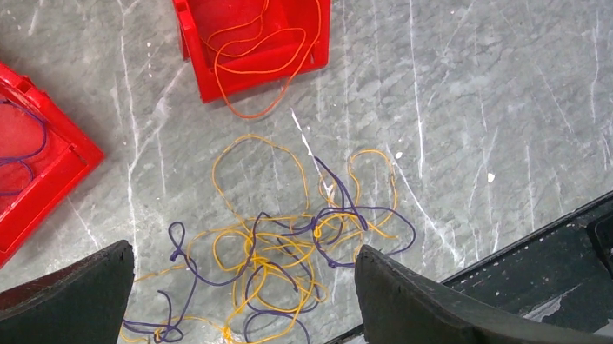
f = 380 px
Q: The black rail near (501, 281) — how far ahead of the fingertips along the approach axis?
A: 10.4 cm
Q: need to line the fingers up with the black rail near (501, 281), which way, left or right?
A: right
